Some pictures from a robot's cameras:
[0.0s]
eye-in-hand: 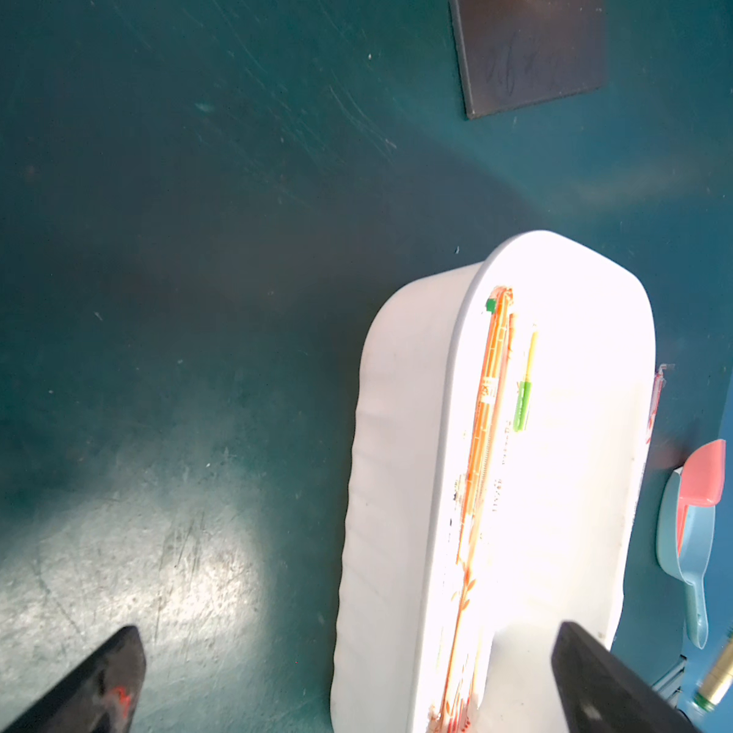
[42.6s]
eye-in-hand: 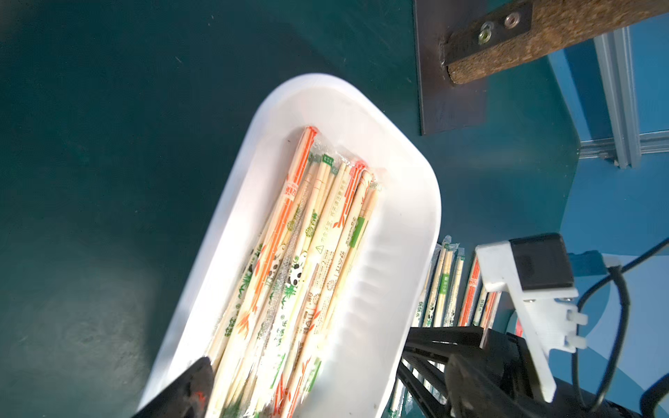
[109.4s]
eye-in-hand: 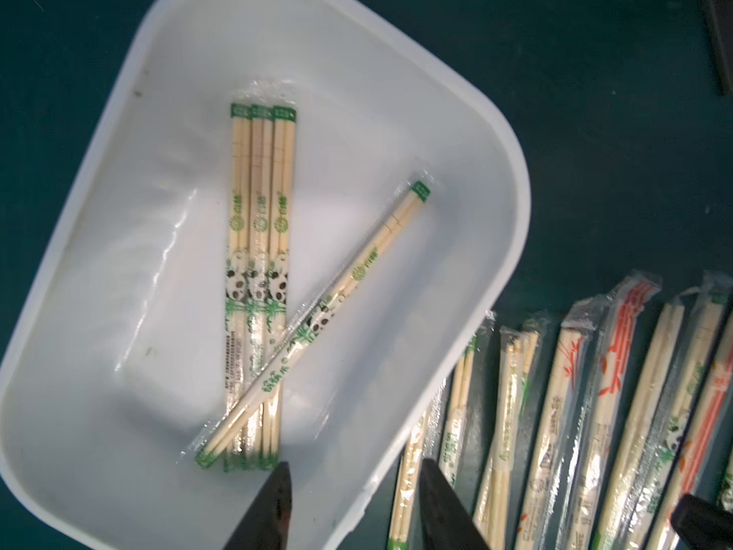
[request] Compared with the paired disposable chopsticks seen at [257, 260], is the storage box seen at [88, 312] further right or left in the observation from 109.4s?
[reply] left
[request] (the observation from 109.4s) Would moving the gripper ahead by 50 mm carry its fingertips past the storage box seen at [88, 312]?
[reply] No.
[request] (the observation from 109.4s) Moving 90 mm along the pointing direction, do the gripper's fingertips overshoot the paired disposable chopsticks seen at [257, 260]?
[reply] No.
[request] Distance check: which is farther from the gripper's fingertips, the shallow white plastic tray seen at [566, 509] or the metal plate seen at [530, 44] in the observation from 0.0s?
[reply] metal plate
